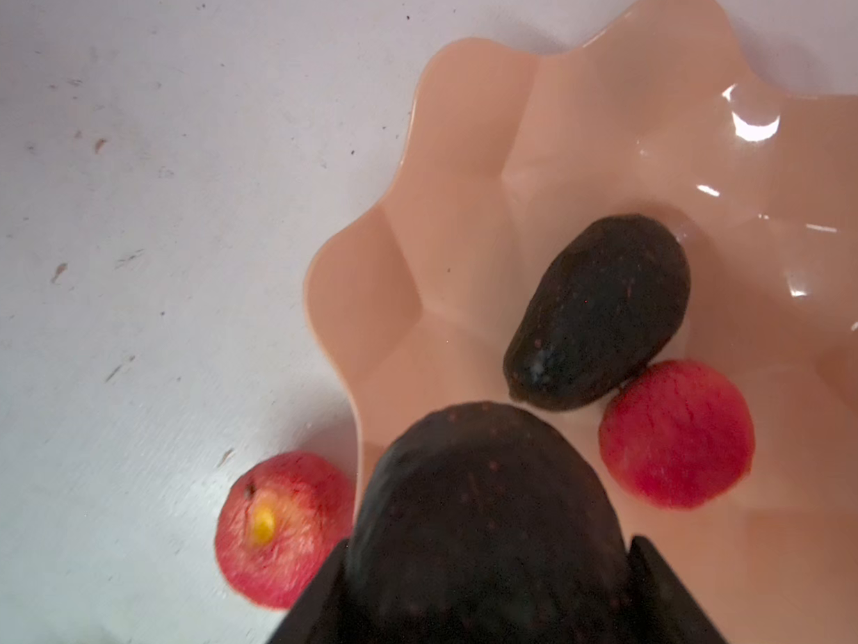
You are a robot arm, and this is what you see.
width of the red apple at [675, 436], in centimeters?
5.8 centimeters.

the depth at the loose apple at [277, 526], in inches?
7.2 inches.

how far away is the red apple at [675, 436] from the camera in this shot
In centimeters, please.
17.5 centimeters.

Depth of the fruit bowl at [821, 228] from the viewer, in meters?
0.205 meters.

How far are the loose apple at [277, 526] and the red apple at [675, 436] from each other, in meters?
0.156 meters.

